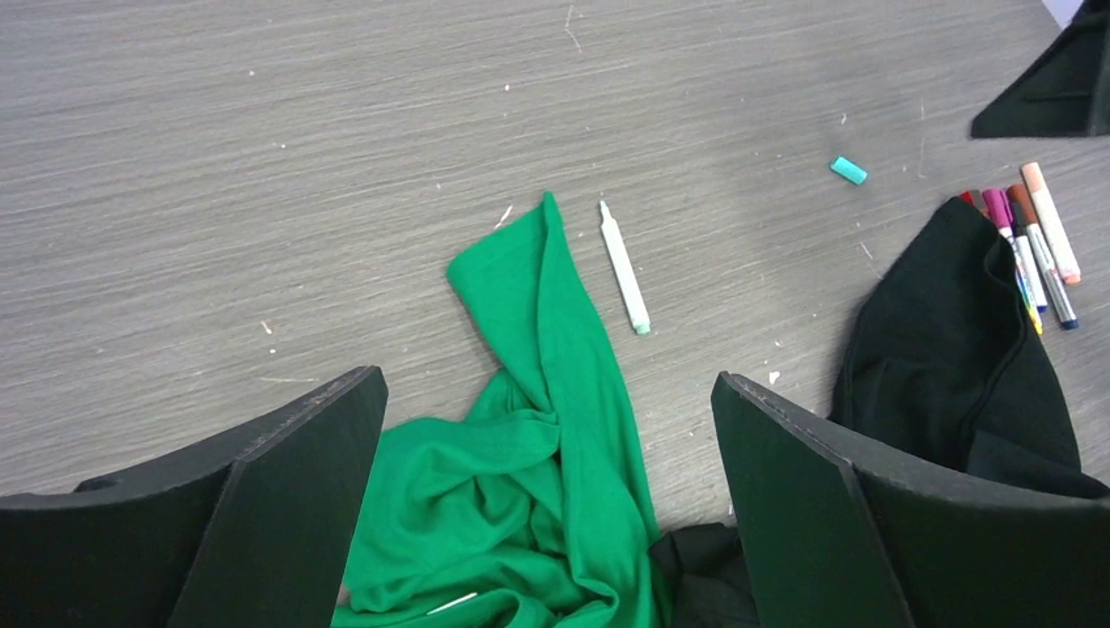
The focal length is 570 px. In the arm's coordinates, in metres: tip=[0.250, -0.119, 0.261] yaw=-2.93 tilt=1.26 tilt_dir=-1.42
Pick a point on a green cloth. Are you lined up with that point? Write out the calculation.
Green cloth: pixel (507, 517)
Where the gripper would land, going straight down: (493, 474)
Gap right in the image ≈ 0.010 m
Gap up in the image ≈ -0.024 m
Image right, in the arm's axes = (cos(yaw), sin(yaw)) = (cos(-2.93), sin(-2.93)) = (-0.978, -0.210)
Image up, in the arm's axes = (-sin(yaw), cos(yaw)) = (0.210, -0.978)
Move = gap right × image right + gap up × image up = 0.010 × (-0.978, -0.210) + (-0.024) × (0.210, -0.978) = (-0.015, 0.021) m
Goal = tip + move = (0.250, -0.119) + (-0.015, 0.021) = (0.235, -0.098) m
Length of the move = √((-0.015)² + 0.021²) = 0.026 m
Lined up (within 0.02 m)? 0.026 ≥ 0.02, so no
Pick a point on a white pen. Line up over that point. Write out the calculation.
White pen: pixel (610, 232)
Where the gripper would land, going straight down: (493, 474)
Gap right in the image ≈ 0.086 m
Gap up in the image ≈ 0.188 m
Image right, in the arm's axes = (cos(yaw), sin(yaw)) = (cos(-2.93), sin(-2.93)) = (-0.978, -0.210)
Image up, in the arm's axes = (-sin(yaw), cos(yaw)) = (0.210, -0.978)
Move = gap right × image right + gap up × image up = 0.086 × (-0.978, -0.210) + 0.188 × (0.210, -0.978) = (-0.045, -0.202) m
Goal = tip + move = (0.250, -0.119) + (-0.045, -0.202) = (0.205, -0.321) m
Length of the move = √((-0.045)² + (-0.202)²) = 0.207 m
Lined up before the move (within 0.02 m)? 0.207 ≥ 0.02, so no
